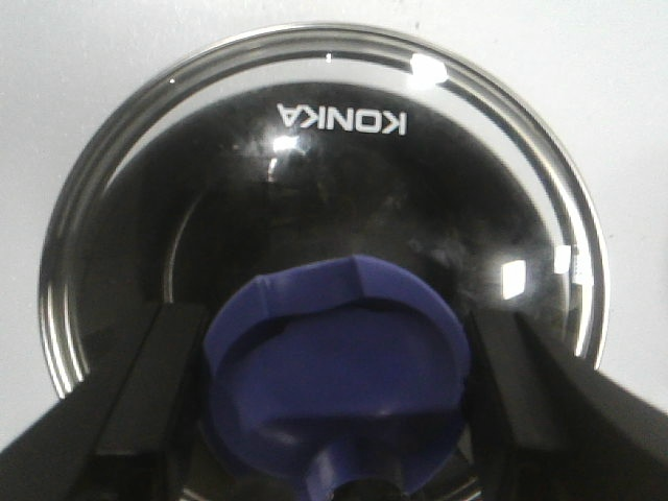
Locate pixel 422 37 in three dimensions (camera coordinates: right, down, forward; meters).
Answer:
(0.043, -0.093, 0.252)

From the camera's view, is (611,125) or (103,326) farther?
(611,125)

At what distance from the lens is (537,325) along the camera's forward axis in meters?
0.099

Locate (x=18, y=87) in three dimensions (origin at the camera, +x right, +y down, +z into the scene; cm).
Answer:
(-15.1, -6.7, 24.6)

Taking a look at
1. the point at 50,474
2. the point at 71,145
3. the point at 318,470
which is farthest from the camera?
the point at 71,145

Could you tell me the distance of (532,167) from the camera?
0.579 feet

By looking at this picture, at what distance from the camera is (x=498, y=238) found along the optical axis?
0.578 ft

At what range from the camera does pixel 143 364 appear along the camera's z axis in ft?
0.285

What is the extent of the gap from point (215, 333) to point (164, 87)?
4.01 inches

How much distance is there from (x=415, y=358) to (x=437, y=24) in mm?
202

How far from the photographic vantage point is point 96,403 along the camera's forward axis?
77mm

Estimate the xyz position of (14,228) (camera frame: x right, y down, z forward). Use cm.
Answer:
(-15.7, 0.0, 25.3)

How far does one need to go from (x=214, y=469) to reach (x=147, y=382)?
93mm

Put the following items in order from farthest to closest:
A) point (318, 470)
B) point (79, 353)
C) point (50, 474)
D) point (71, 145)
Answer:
point (71, 145)
point (79, 353)
point (318, 470)
point (50, 474)

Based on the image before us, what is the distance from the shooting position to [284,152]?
6.89 inches

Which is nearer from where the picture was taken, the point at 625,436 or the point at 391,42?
the point at 625,436

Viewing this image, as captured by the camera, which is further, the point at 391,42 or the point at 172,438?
the point at 391,42

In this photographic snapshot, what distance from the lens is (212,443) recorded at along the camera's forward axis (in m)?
0.096

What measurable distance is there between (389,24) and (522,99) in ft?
0.246

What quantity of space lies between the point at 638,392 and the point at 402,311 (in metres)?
0.244

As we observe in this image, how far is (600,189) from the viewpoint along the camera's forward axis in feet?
0.864

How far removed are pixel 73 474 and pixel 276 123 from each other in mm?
129

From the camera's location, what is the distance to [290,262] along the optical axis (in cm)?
17.7
